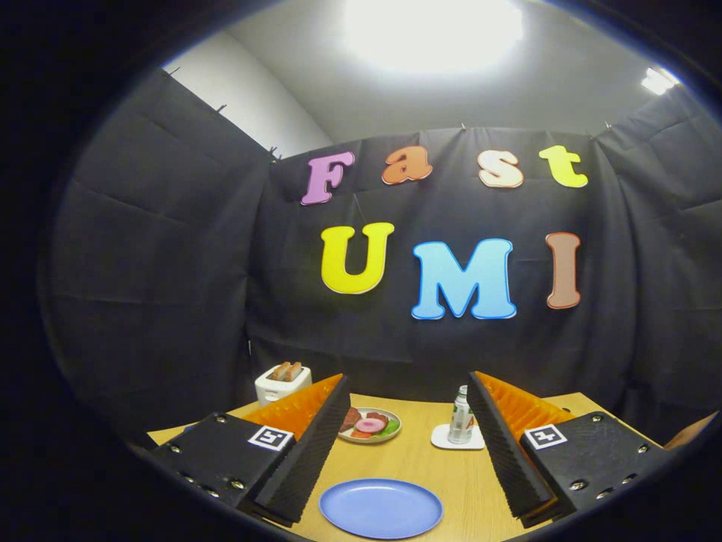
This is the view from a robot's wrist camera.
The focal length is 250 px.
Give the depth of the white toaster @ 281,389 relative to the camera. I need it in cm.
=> 52.7 cm from the camera.
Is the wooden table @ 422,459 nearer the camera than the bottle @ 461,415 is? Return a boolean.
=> true
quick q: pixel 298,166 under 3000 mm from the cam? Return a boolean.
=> true
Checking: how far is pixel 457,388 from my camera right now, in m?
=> Roughly 0.751 m from the viewpoint.
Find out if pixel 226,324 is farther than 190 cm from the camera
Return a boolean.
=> false
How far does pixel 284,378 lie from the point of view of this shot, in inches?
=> Close to 24.9 in.
